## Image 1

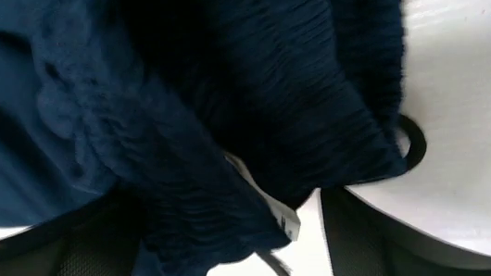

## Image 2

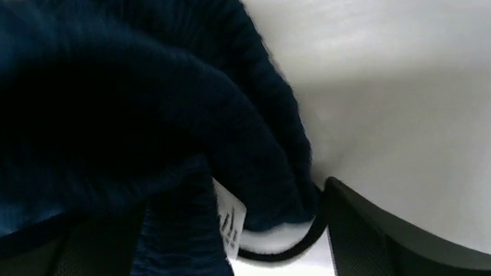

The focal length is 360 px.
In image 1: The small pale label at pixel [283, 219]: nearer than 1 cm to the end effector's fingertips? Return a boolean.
False
